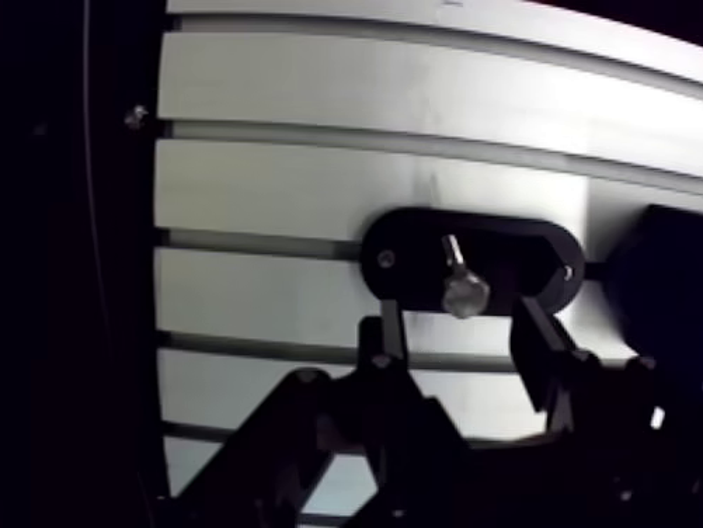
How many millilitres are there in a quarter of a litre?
There are 250 millilitres in a quarter of a litre.
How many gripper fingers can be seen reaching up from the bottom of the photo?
Two
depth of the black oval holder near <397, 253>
Roughly 9.0 inches.
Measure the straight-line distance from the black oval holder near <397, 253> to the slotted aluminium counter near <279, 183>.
It comes to 2.4 inches.
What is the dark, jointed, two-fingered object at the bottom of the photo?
It is a robot gripper.
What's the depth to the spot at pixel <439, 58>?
8.8 inches or so.
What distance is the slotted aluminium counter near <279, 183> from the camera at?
Roughly 9.2 inches from the viewpoint.
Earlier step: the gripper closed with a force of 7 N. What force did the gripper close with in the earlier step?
7 N
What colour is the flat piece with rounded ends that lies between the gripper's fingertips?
Black
